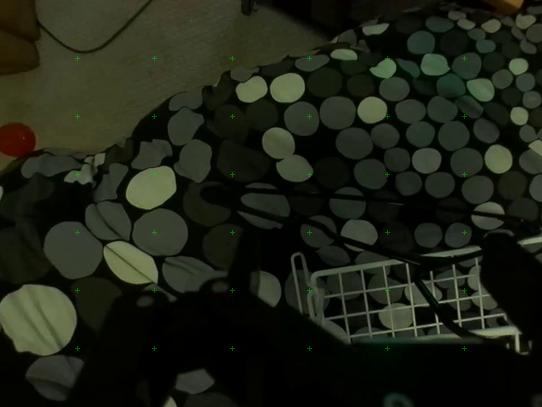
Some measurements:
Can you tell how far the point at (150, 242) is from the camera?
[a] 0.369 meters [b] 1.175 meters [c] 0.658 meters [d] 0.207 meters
c
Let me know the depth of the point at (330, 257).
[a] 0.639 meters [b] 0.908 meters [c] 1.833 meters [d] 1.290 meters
a
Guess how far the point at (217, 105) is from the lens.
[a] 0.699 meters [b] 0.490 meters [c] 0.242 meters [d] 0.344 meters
a
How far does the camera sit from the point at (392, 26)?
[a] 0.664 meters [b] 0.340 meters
a
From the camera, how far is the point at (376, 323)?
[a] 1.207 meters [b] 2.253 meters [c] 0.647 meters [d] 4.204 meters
c
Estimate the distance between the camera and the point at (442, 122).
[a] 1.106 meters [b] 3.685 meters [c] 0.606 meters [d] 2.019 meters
c
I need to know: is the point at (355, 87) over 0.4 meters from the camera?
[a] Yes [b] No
a
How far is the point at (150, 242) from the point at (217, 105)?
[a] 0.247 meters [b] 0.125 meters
a
